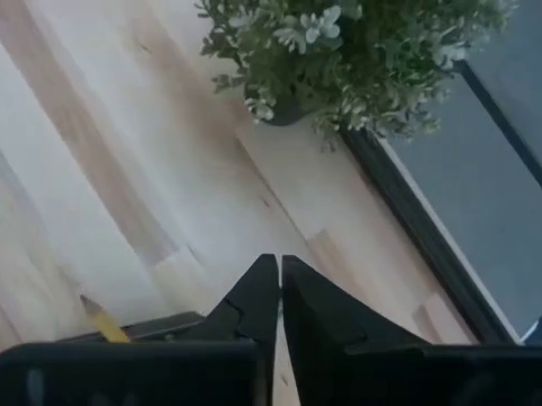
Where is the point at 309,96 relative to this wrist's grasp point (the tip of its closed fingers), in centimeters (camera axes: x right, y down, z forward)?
(2.0, -8.2, 11.0)

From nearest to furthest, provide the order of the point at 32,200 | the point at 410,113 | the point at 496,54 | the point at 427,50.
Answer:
the point at 427,50
the point at 410,113
the point at 32,200
the point at 496,54

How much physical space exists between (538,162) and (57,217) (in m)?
2.015

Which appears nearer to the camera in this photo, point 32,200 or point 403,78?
point 403,78

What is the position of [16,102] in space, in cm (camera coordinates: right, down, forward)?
(-20.8, -8.3, 28.1)

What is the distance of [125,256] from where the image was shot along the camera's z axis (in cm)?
28.4

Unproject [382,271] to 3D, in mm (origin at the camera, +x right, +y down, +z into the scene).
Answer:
(106, 66, 358)

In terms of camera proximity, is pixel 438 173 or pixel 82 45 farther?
pixel 438 173

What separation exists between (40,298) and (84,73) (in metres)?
0.190

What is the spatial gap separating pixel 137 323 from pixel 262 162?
6.87 inches

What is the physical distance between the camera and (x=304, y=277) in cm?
8.8

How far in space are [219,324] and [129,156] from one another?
0.270 meters

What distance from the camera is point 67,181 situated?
0.281 metres

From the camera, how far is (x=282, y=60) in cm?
20.2

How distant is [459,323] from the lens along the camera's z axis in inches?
14.72

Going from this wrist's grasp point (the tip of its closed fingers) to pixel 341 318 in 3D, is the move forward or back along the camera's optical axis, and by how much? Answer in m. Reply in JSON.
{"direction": "back", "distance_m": 0.042}

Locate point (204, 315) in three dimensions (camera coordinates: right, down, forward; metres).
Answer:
(-0.054, 0.092, 0.295)

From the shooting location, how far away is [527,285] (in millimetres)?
1556

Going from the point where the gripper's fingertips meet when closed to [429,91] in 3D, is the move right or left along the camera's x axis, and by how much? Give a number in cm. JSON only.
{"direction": "right", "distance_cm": 9.0}

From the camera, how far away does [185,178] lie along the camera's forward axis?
1.031 ft

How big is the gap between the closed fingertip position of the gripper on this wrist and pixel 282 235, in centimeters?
22.3

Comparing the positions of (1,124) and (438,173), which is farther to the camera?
(438,173)

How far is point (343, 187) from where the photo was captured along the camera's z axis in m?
0.364

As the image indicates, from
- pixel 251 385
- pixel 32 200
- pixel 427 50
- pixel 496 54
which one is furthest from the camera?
pixel 496 54

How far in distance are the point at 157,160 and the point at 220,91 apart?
0.301ft

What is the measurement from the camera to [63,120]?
0.953 ft

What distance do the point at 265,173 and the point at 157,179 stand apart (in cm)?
9.8
